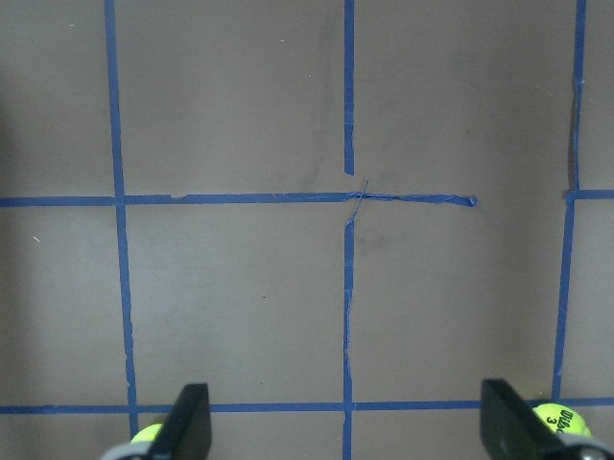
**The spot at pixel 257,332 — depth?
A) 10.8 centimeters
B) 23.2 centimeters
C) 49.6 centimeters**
C) 49.6 centimeters

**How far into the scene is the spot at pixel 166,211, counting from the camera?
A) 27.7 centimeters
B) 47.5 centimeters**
B) 47.5 centimeters

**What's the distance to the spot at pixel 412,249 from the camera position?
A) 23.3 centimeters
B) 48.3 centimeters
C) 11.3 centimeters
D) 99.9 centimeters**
B) 48.3 centimeters

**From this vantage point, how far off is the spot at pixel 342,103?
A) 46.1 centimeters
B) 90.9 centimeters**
A) 46.1 centimeters

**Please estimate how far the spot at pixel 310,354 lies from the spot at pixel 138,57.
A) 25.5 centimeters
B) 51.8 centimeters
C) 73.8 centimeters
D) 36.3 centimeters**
D) 36.3 centimeters

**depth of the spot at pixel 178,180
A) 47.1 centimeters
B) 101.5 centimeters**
A) 47.1 centimeters

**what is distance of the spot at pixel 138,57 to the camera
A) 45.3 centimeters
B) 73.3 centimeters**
A) 45.3 centimeters

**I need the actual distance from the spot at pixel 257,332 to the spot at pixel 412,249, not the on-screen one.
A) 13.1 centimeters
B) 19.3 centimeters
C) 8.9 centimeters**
B) 19.3 centimeters

